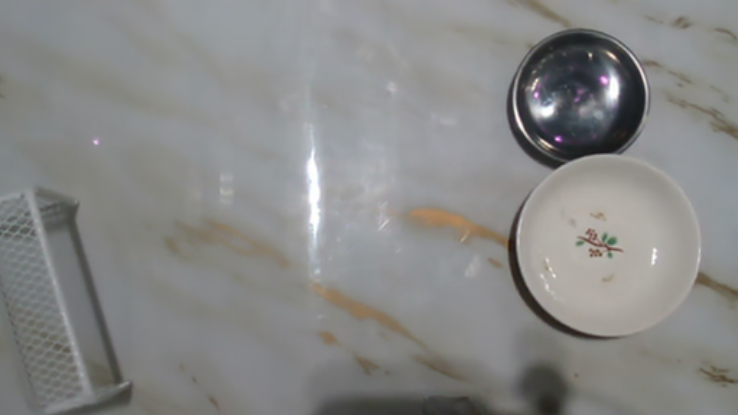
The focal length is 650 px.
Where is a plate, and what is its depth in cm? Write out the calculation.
Position in the image: (608, 229)
Opposite edges: (516, 245), (699, 245)
Apparent size = 699 - 516 = 183 px
Real size ~ 10.1 cm
Depth = focal length * real size / apparent size = 650 * 10.1 / 183 = 35.9 cm
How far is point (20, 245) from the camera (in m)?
0.330
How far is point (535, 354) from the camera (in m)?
0.384
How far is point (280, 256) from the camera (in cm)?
38.6
